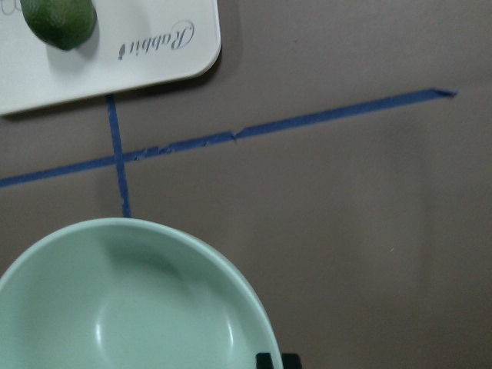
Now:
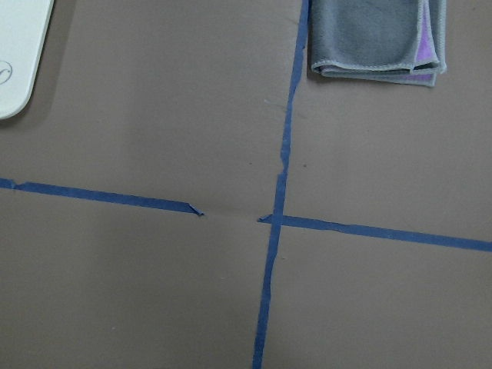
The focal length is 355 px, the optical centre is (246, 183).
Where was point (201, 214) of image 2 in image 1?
[454, 95]
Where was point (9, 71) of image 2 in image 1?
[191, 28]
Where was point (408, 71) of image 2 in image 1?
out of view
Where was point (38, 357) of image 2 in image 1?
[317, 302]
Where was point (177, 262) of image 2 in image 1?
[442, 158]
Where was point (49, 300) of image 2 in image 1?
[309, 240]
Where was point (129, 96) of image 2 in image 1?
[321, 0]
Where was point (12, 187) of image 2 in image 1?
[232, 137]
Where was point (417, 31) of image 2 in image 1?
out of view
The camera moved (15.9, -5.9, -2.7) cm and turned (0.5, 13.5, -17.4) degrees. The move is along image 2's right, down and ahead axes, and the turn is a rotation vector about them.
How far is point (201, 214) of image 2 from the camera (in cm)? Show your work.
In image 1: (454, 95)
Lens distortion: small
With the camera's turn undone = (454, 95) rotated by (-0.5, -13.5, 17.4) degrees = (368, 155)
Parallax in x = 368 - 201 = 167 px
Pixels from centre = 368 - 246 = 122 px
Depth = (focal length * move right - pixels from centre * move ahead) / parallax = (355 * 15.9 - 122 * (-2.7)) / 167 = (5644.5 - (-329.4)) / 167 = 5973.9 / 167 = 35.8 cm
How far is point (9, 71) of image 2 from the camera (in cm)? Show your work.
In image 1: (191, 28)
Lens distortion: small
With the camera's turn undone = (191, 28) rotated by (-0.5, -13.5, 17.4) degrees = (155, 1)
Parallax in x = 155 - 9 = 146 px
Pixels from centre = 155 - 246 = -91 px
Depth = (focal length * move right - pixels from centre * move ahead) / parallax = (355 * 15.9 - (-91) * (-2.7)) / 146 = (5644.5 - 245.7) / 146 = 5398.8 / 146 = 37.0 cm
